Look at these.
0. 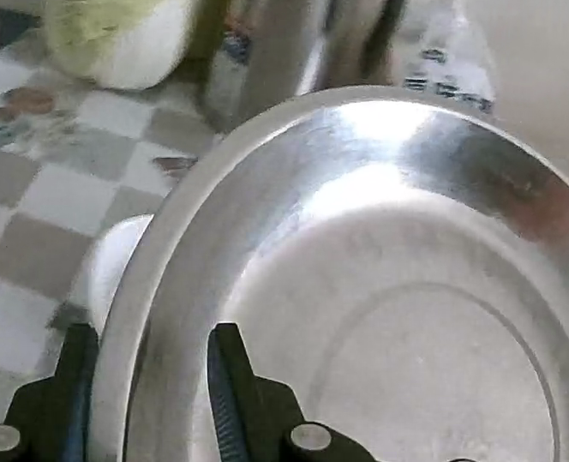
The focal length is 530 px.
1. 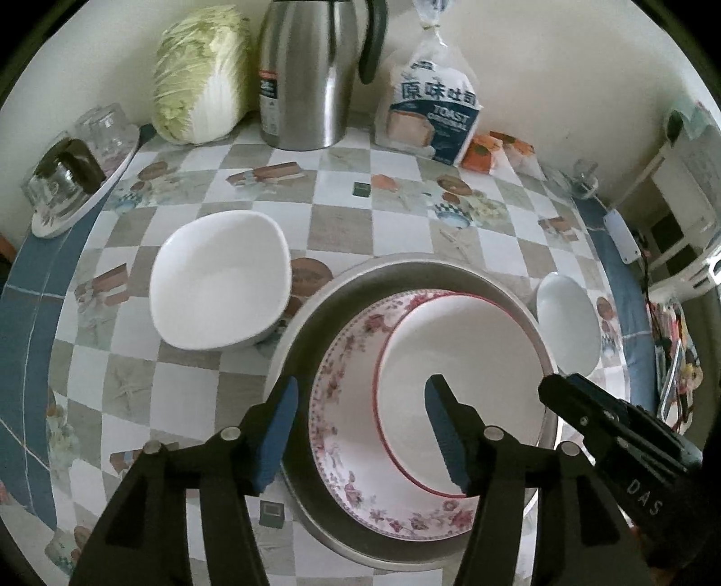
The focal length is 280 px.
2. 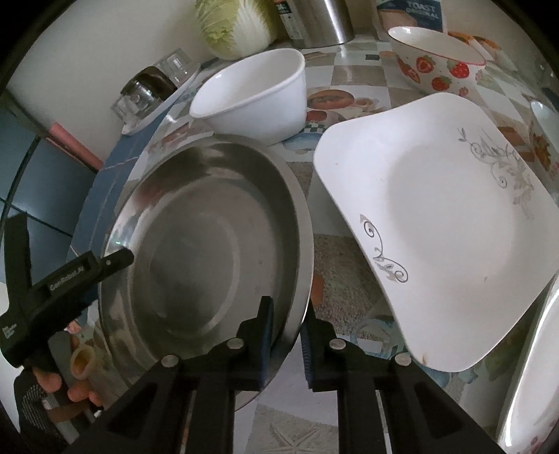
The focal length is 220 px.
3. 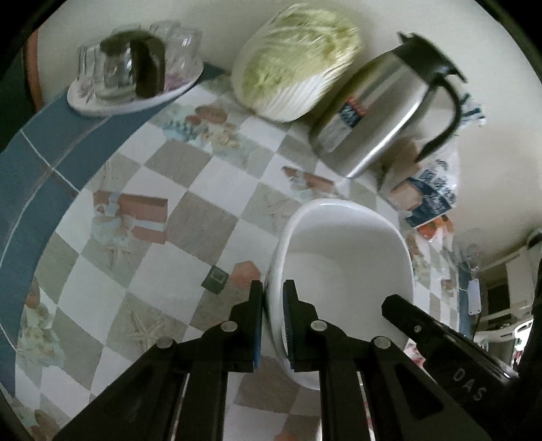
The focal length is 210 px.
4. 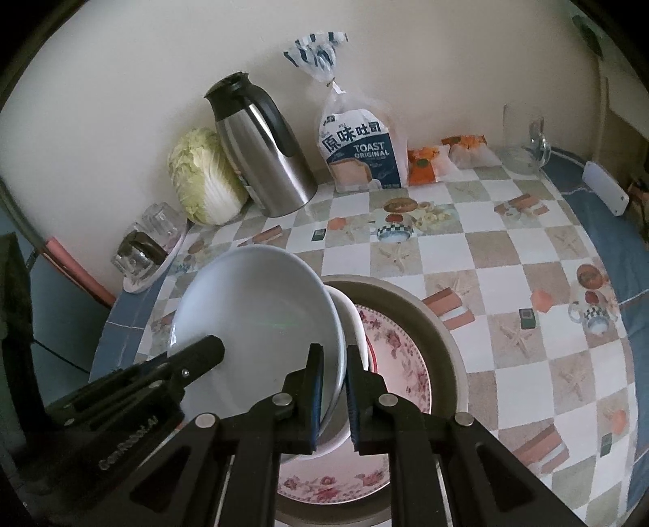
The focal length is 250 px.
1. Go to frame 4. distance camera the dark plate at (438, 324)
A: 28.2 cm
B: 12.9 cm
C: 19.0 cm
C
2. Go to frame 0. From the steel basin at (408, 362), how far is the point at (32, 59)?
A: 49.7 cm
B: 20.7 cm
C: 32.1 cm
A
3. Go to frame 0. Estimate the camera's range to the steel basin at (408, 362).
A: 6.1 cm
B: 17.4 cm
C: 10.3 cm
B
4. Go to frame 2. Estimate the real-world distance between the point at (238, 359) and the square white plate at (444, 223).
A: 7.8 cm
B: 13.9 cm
B
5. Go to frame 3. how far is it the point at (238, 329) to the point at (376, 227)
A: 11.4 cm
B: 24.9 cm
A
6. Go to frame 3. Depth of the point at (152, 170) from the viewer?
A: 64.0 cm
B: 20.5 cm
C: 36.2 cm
B
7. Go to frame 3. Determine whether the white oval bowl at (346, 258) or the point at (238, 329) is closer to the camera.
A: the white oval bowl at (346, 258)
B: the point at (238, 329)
B
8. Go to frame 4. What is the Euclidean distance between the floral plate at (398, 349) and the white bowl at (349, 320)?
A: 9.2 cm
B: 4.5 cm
A
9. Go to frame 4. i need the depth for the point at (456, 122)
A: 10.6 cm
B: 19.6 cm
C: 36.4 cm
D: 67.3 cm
C
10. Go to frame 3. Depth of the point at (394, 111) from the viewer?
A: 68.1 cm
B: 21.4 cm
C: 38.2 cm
B
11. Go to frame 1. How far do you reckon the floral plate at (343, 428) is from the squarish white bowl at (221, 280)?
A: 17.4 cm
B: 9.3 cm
A
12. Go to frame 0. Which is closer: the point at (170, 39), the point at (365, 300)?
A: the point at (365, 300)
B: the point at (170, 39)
A
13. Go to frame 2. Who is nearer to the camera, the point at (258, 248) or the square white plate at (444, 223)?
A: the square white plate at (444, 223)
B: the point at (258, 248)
A
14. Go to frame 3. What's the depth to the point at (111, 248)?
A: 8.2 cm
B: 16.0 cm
B
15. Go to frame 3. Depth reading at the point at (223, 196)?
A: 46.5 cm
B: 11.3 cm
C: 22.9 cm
C
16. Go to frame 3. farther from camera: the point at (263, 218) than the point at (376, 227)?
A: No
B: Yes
B
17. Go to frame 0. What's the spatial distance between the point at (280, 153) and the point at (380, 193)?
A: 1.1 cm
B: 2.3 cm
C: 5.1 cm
C
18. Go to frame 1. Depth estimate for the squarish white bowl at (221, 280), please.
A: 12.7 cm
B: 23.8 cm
B
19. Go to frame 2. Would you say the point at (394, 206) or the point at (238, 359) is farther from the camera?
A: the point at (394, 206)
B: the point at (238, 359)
A
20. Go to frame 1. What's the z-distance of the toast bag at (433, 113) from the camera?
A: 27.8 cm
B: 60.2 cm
A
